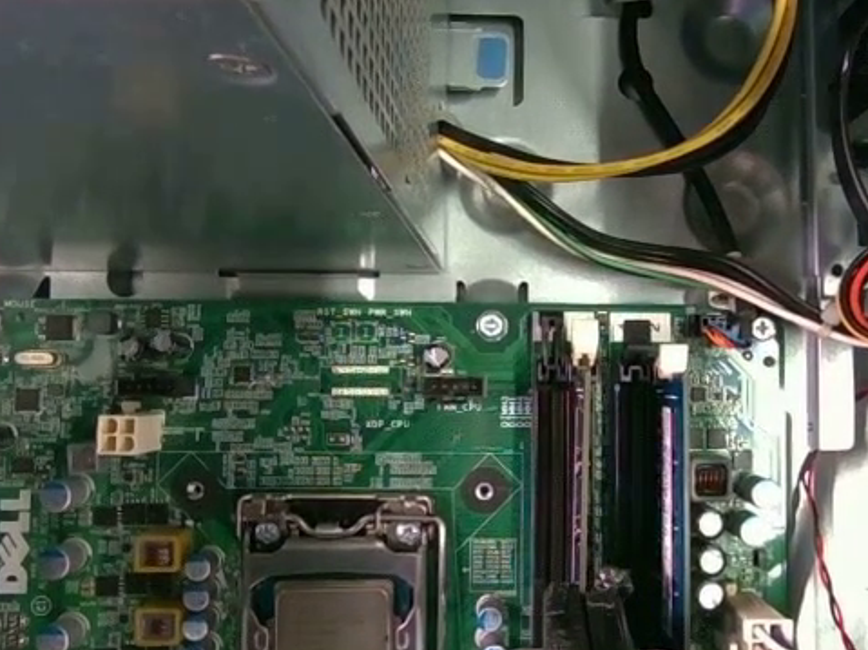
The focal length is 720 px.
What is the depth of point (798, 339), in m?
0.201
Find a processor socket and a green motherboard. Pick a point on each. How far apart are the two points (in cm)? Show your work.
Processor socket: pixel (330, 634), depth ≈ 18.0 cm
Green motherboard: pixel (323, 382), depth ≈ 18.9 cm
Offset across the image ≈ 6.3 cm
Depth offset = 18.9 - 18.0 = 0.9 cm
Total distance = √(offset across the image² + depth offset²) = √(6.3² + 0.9²) = 6.4 cm
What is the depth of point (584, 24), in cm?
20.7
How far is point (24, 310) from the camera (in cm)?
18.6
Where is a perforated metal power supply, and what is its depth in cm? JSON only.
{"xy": [142, 129], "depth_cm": 7.9}
